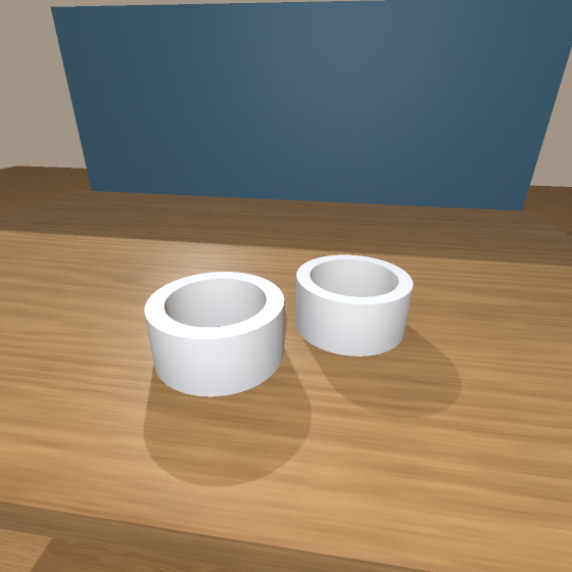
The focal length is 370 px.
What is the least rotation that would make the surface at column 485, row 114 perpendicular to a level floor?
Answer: about 0°
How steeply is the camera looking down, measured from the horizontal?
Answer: about 27°
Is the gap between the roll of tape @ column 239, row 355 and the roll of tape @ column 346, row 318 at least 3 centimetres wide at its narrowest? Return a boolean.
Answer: false
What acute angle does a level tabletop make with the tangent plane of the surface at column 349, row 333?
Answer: about 90°
